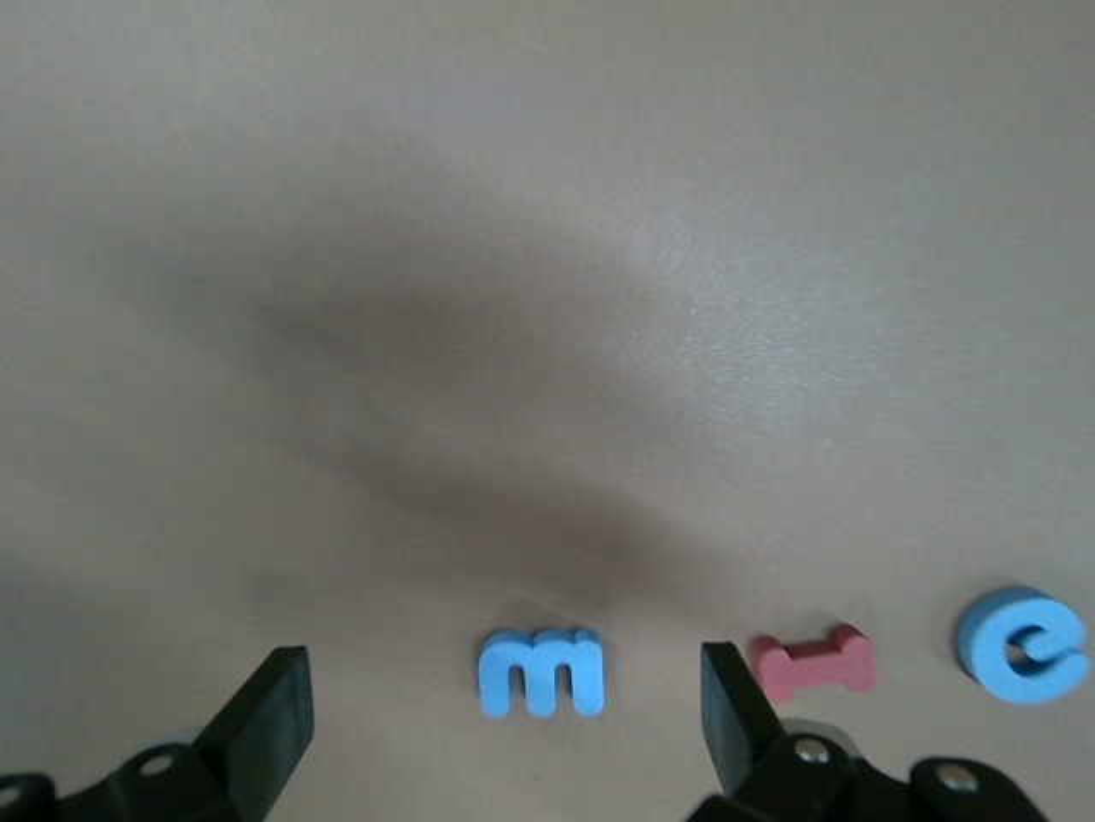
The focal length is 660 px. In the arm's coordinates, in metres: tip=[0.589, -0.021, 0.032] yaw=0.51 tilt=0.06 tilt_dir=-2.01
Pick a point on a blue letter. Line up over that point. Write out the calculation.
Blue letter: at (538, 655)
Where the gripper would land: (519, 599)
Gap right in the image ≈ 0.005 m
Gap up in the image ≈ -0.013 m
Image right, in the arm's axes = (cos(yaw), sin(yaw)) = (cos(0.51), sin(0.51)) = (0.873, 0.488)
Image up, in the arm's axes = (-sin(yaw), cos(yaw)) = (-0.488, 0.873)
Move = gap right × image right + gap up × image up = 0.005 × (0.873, 0.488) + (-0.013) × (-0.488, 0.873) = (0.011, -0.009) m
Goal = tip + move = (0.589, -0.021) + (0.011, -0.009) = (0.600, -0.030) m
Length of the move = √(0.011² + (-0.009)²) = 0.014 m
Lined up before moving (within 0.02 m)? 0.014 < 0.02, so yes
